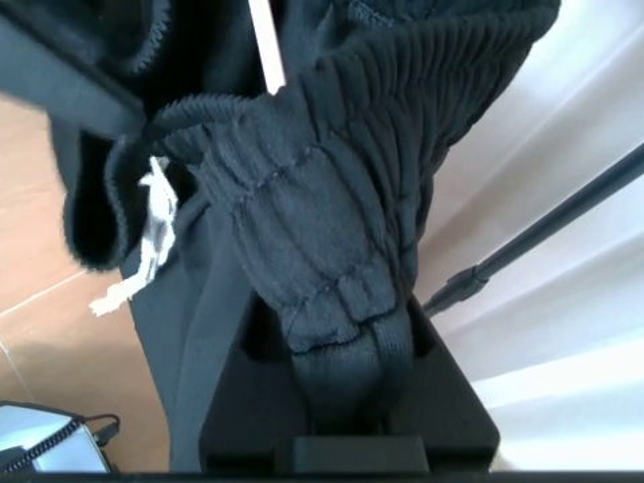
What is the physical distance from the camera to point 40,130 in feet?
4.547

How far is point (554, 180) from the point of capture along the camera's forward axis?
0.685 m

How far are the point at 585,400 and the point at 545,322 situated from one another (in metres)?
0.170

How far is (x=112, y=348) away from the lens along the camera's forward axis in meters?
1.135

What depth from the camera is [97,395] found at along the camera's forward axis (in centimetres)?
106.4

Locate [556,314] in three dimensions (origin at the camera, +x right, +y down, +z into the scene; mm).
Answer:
(443, 140, 858)

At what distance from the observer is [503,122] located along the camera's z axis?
72.2 centimetres

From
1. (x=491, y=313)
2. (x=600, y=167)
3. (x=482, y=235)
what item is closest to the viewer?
(x=600, y=167)

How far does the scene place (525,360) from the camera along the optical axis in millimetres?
938

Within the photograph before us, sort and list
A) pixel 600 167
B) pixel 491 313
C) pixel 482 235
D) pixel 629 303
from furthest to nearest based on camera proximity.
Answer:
pixel 491 313 → pixel 482 235 → pixel 629 303 → pixel 600 167

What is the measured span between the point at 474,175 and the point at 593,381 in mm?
446

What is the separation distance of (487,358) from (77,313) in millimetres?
1071

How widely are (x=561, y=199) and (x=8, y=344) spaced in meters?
1.264

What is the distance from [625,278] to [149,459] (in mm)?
1076

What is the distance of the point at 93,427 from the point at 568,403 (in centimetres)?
96.4

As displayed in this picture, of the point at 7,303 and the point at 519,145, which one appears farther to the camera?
the point at 7,303

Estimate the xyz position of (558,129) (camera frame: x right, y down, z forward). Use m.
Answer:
(0.358, -0.170, 0.686)

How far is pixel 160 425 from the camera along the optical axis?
1.085 m

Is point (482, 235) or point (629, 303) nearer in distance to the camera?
point (629, 303)

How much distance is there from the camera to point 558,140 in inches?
26.94

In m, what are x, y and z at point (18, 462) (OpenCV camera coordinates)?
(-0.543, 0.395, 0.722)

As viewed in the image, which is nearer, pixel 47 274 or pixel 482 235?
pixel 482 235

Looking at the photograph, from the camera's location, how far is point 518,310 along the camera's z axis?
3.110 feet
